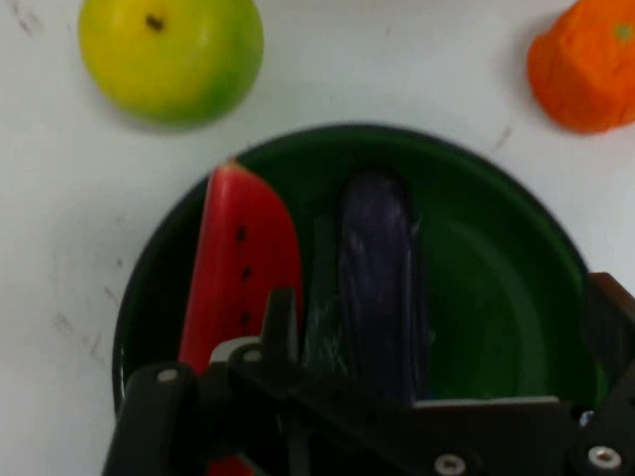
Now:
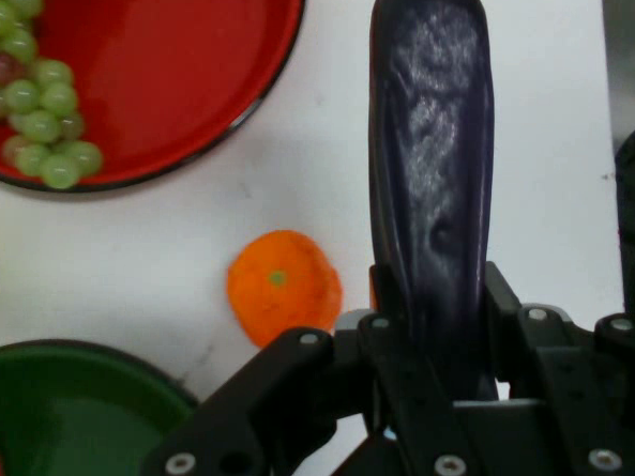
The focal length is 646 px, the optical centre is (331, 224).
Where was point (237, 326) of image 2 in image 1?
[534, 111]
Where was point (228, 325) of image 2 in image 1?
[524, 110]
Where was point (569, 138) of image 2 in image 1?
out of view
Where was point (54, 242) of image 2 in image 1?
[318, 27]
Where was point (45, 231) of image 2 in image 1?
[307, 15]
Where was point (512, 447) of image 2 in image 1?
on the gripper
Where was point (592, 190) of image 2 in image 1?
out of view
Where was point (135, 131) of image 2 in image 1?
out of view
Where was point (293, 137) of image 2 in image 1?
out of view
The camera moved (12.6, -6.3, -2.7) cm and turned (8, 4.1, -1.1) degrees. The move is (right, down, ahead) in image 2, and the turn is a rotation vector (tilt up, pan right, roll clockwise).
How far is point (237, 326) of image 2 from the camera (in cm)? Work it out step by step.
Same point in image 1: (534, 111)
Lens distortion: small
Without the rotation = (534, 111) rotated by (-8, -4.1, 1.1) degrees = (483, 207)
Parallax in x = 483 − 237 = 246 px
Pixels from centre = 483 − 331 = 152 px
Depth = (focal length × move right − pixels from centre × move ahead) / parallax = (646 × 12.6 − 152 × (-2.7)) / 246 = (8139.6 − (-410.4)) / 246 = 8550 / 246 = 34.8 cm
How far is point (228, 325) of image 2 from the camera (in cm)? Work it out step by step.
Same point in image 1: (524, 110)
Lens distortion: small
Without the rotation = (524, 110) rotated by (-8, -4.1, 1.1) degrees = (473, 206)
Parallax in x = 473 − 228 = 245 px
Pixels from centre = 473 − 331 = 142 px
Depth = (focal length × move right − pixels from centre × move ahead) / parallax = (646 × 12.6 − 142 × (-2.7)) / 245 = (8139.6 − (-383.4)) / 245 = 8523 / 245 = 34.8 cm
